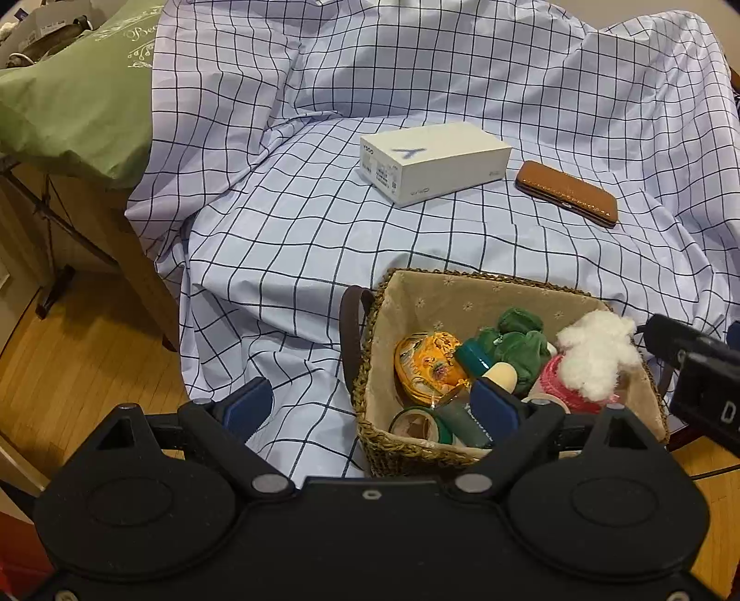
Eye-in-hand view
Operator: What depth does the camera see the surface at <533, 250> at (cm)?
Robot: 32.6
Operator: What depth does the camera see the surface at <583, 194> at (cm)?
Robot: 38.8
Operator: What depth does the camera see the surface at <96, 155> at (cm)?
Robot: 25.1
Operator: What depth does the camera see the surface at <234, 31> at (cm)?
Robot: 39.8
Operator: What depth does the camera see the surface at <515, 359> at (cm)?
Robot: 26.6
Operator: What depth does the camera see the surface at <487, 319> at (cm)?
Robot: 31.5
